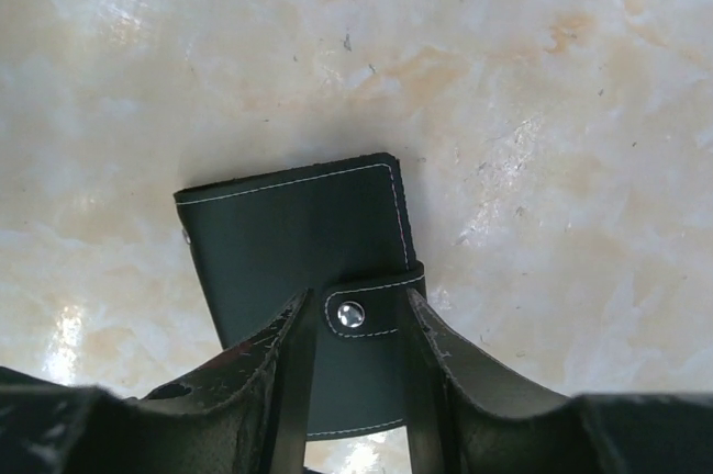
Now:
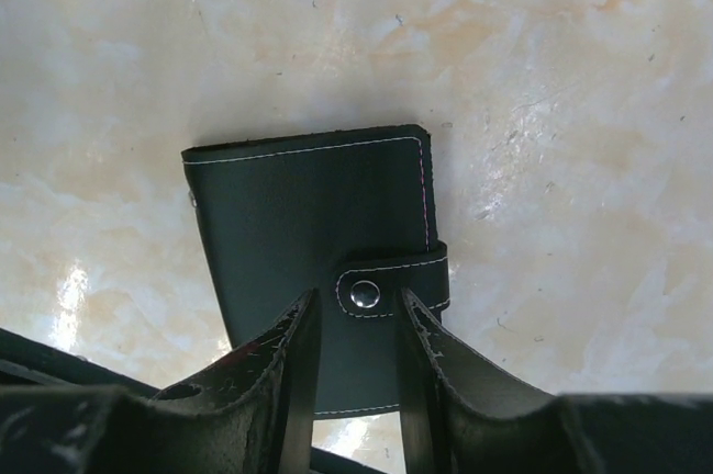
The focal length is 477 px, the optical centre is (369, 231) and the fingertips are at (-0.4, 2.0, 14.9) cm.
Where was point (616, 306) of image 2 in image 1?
[591, 320]
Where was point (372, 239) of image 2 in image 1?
[355, 261]
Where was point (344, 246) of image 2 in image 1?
[329, 268]
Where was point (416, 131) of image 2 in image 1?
[386, 158]
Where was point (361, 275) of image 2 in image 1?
[346, 296]
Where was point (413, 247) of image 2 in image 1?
[393, 266]
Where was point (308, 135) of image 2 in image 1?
[289, 170]
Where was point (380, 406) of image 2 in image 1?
[377, 425]
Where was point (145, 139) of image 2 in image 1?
[144, 185]
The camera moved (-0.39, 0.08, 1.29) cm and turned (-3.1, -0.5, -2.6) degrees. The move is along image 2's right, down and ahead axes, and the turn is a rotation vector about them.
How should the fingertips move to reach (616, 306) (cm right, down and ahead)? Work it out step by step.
In image 1: (591, 320)
Lens distortion: small
Without the rotation = (591, 320) rotated by (3.1, 0.5, 2.6) degrees = (590, 304)
Parallax in x = 590 - 616 = -26 px
Pixels from centre = 590 - 369 = 221 px
Depth = (focal length * move right - pixels from centre * move ahead) / parallax = (477 * (-0.39) - 221 * 1.29) / (-26) = (-186.03 - 285.09) / (-26) = -471.12 / (-26) = 18.1 cm
Right of the camera = (x - centre x) * depth / focal length = (616 - 369) * 18.1 / 477 = 9.4 cm
Down from the camera = (y - centre y) * depth / focal length = (306 - 231) * 18.1 / 477 = 2.8 cm
Offset = (right, down, depth) - fingertips = (9.4, 2.8, 18.1) - (-0.4, 2.0, 14.9) = (9.8, 0.8, 3.2) cm
Is that point where the fingertips would close? no
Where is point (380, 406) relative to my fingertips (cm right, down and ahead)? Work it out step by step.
In image 1: (377, 425)
Lens distortion: small
Without the rotation = (377, 425) rotated by (3.1, 0.5, 2.6) degrees = (373, 396)
Parallax in y = 396 - 406 = -10 px
Pixels from centre = 396 - 231 = 165 px
Depth = (focal length * move down - pixels from centre * move ahead) / parallax = (477 * 0.08 - 165 * 1.29) / (-10) = (38.16 - 212.85) / (-10) = -174.69 / (-10) = 17.5 cm
Right of the camera = (x - centre x) * depth / focal length = (380 - 369) * 17.5 / 477 = 0.4 cm
Down from the camera = (y - centre y) * depth / focal length = (406 - 231) * 17.5 / 477 = 6.4 cm
Offset = (right, down, depth) - fingertips = (0.4, 6.4, 17.5) - (-0.4, 2.0, 14.9) = (0.8, 4.4, 2.6) cm
Is that point where the fingertips would close? no
